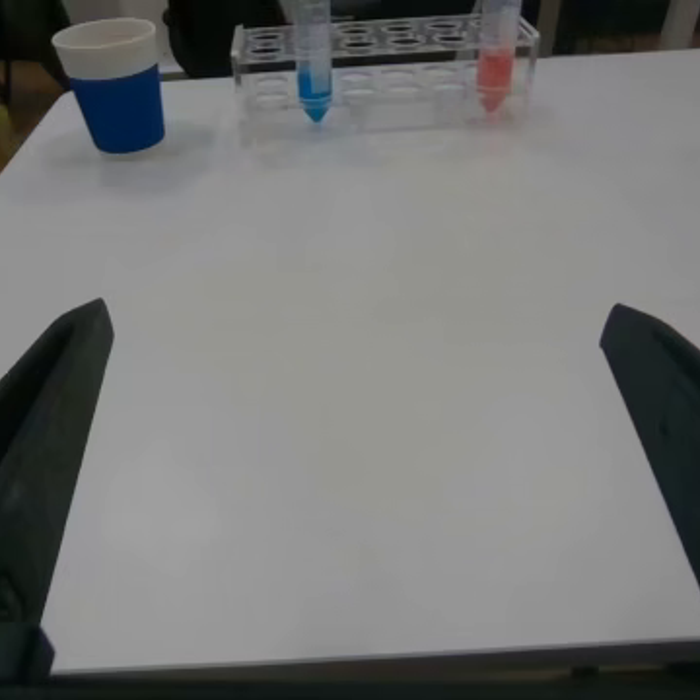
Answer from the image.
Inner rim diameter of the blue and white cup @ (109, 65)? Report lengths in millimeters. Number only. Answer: 68
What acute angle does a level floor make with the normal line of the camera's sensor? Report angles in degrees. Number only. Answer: 43
